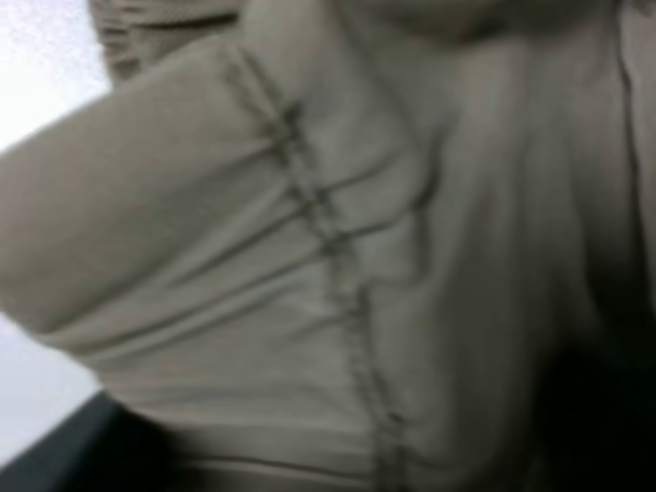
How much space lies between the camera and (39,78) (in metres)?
0.116

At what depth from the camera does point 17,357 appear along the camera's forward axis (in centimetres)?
12.0

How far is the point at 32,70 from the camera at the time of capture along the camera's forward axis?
11.6cm
